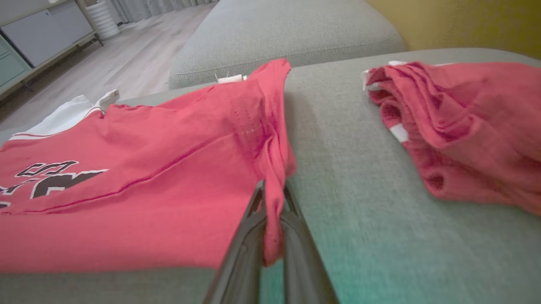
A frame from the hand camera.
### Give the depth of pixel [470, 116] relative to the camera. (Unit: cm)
The depth is 10.1 centimetres.

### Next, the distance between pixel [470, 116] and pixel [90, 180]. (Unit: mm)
Just about 253 millimetres.

